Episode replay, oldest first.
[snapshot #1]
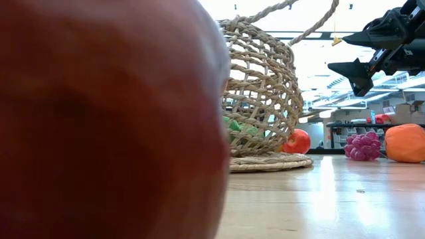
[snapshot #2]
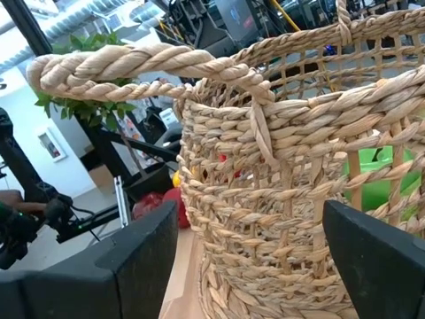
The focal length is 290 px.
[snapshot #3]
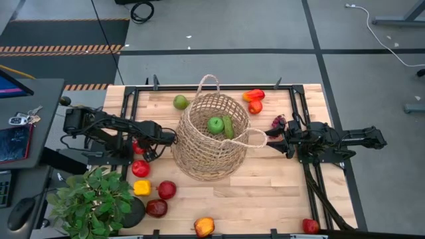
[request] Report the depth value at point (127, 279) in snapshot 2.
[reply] 65 mm
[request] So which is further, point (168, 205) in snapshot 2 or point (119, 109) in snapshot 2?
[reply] point (119, 109) in snapshot 2
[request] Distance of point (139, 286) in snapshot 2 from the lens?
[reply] 71 mm
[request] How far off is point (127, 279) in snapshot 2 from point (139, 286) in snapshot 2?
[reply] 7 mm
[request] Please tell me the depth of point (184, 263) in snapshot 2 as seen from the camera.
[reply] 466 mm
